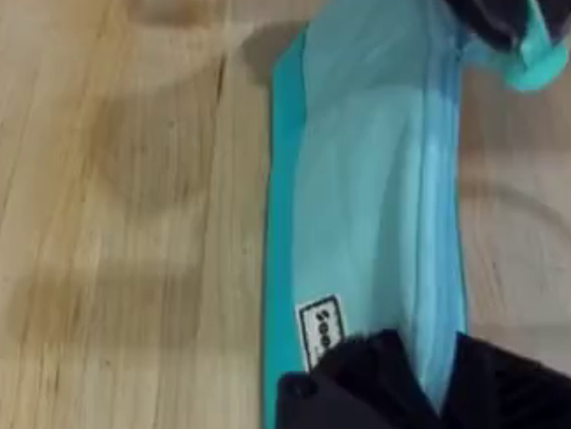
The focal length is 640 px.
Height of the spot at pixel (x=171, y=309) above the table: 0 cm
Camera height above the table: 25 cm
